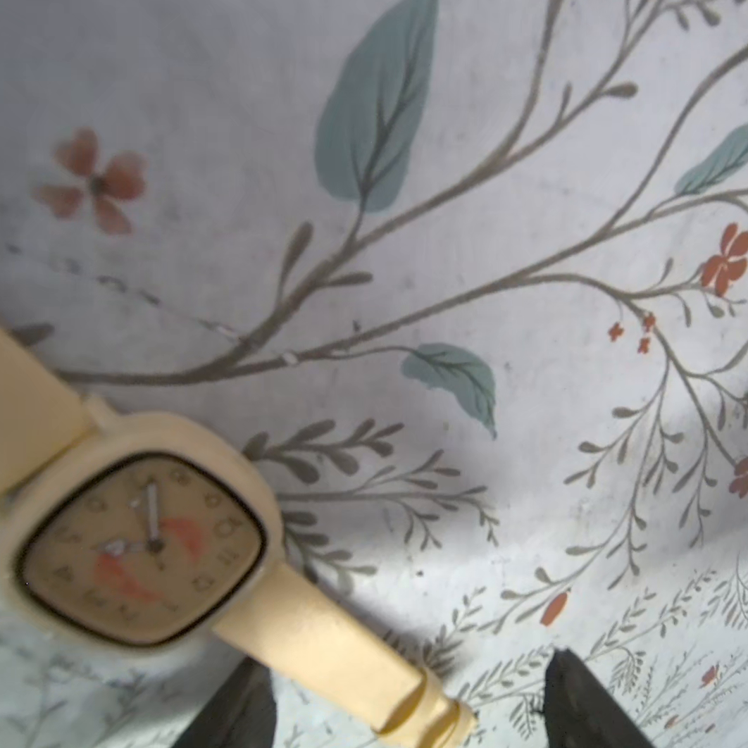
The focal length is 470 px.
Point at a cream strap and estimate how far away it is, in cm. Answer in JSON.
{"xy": [282, 622], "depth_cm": 8.6}
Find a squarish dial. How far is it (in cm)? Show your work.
Location: (146, 549)
Edge pixels: (78, 489), (202, 618)
Span in pixels = sqrt((202 - 78)**2 + (618 - 489)**2) = 179 px
Actual span ~ 2.7 cm
Distance from the camera = focal length * actual span / span in pixels = 470 * 2.7 / 179 = 7.1 cm
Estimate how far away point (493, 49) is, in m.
0.07
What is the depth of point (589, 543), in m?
0.12
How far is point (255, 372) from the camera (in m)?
0.07
